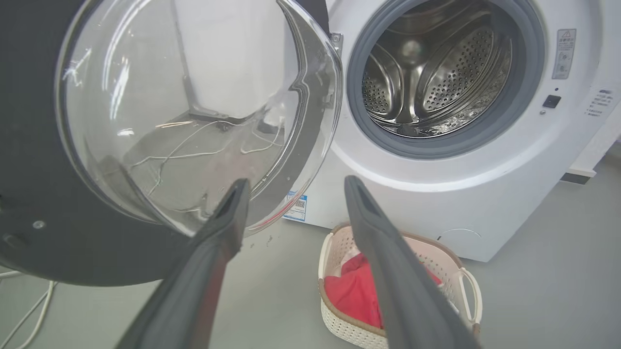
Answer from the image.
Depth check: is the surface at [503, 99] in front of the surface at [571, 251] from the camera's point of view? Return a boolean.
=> true
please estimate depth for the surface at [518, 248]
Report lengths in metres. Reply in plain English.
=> The surface at [518, 248] sits about 0.729 meters away.
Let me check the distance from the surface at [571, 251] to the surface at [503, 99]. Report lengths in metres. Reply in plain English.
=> About 0.685 meters.
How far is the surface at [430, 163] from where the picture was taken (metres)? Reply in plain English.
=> About 0.536 meters.
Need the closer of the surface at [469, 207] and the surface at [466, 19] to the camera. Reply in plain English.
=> The surface at [469, 207] is closest.
